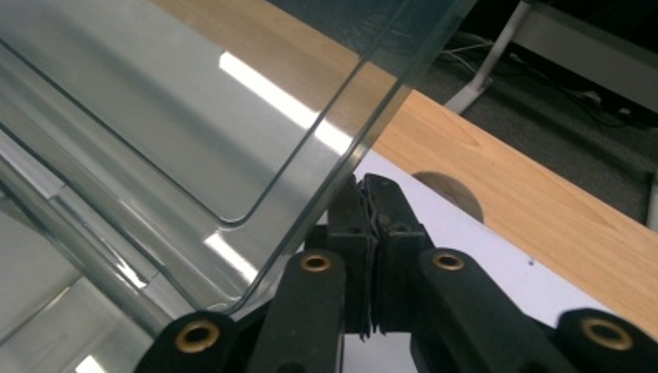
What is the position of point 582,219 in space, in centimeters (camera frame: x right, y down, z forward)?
(15.4, 2.0, 21.8)

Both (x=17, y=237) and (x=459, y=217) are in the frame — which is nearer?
(x=17, y=237)

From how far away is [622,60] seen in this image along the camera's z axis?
114.4 cm

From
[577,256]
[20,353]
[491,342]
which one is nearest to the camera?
[491,342]

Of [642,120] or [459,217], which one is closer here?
[459,217]

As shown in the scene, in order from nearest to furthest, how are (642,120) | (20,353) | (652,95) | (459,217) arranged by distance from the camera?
(20,353)
(459,217)
(652,95)
(642,120)

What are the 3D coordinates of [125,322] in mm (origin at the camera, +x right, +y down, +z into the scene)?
(-61, 41, 108)

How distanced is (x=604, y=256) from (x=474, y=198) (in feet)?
0.254

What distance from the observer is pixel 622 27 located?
3.770 feet

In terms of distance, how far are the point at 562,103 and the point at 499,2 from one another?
0.514m

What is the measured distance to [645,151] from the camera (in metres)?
1.451

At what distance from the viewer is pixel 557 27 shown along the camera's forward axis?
1.179 meters

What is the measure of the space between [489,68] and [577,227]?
131.7 centimetres

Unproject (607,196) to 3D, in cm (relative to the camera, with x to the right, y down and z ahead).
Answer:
(95.8, 3.4, 123.4)

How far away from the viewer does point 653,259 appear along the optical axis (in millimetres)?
209

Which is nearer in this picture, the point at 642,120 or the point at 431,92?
the point at 431,92

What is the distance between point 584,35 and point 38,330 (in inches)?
58.45

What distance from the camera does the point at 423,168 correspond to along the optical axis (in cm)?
21.8

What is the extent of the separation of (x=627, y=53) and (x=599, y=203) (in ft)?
4.120

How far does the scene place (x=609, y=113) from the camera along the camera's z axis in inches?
60.92

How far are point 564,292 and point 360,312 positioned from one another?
12.7cm

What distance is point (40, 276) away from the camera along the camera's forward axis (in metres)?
0.121

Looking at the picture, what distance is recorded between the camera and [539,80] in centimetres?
163.5
